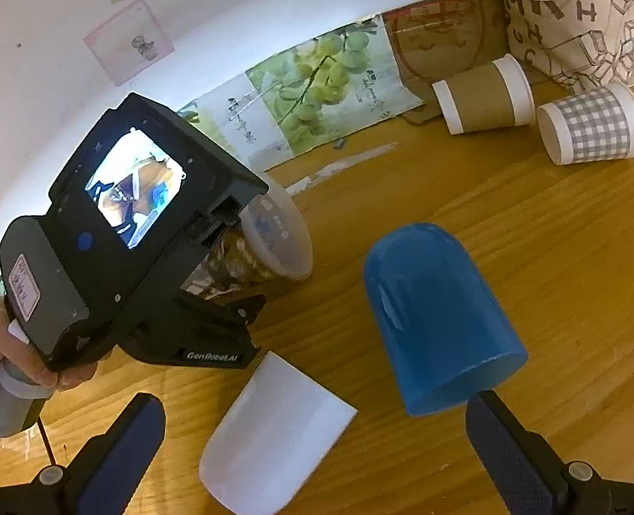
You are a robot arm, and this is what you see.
straight-line distance pixel <604, 238> to the brown cup at <485, 95>: 0.153 m
pixel of the blue cup: <435, 321>
camera range to the white cup at <273, 440>: 0.169 m
distance from camera to the checked cup: 0.205 m
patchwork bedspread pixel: Not found
